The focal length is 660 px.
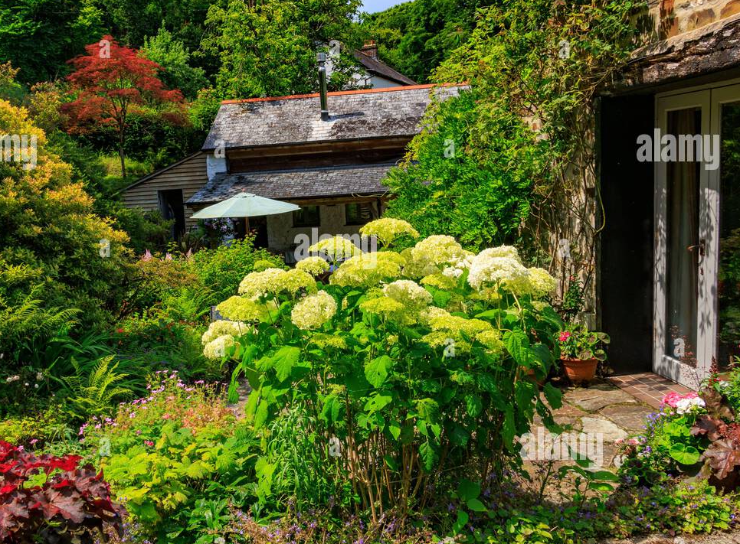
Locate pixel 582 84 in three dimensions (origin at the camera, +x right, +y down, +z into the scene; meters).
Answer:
(2.18, -1.93, 6.93)

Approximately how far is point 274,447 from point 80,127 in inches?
895

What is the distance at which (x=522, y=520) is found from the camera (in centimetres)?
371

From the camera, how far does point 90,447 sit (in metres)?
5.28

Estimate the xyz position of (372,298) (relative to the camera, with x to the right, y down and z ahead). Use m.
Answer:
(0.01, 0.14, 3.31)

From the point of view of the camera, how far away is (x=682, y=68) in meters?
5.70

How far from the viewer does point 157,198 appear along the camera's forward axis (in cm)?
2197

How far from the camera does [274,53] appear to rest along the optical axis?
2693 centimetres

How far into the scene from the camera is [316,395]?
3396 mm

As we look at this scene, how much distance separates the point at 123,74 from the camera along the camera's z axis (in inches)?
870

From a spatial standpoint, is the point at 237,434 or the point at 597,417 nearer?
the point at 237,434

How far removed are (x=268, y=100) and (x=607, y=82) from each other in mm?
15658

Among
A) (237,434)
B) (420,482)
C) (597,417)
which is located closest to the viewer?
(420,482)

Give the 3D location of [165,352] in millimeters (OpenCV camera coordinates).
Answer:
(-2492, 982, 7885)

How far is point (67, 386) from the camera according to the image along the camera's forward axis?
6.42m

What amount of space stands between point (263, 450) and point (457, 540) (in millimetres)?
1303

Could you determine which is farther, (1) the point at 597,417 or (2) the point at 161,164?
(2) the point at 161,164

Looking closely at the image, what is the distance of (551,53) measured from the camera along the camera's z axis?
7159mm

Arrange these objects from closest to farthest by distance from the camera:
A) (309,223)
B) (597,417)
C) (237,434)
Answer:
(237,434) → (597,417) → (309,223)

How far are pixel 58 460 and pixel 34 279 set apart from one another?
439 cm

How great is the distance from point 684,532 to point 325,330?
239 cm

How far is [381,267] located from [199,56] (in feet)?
108

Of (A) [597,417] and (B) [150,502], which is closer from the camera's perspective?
(B) [150,502]
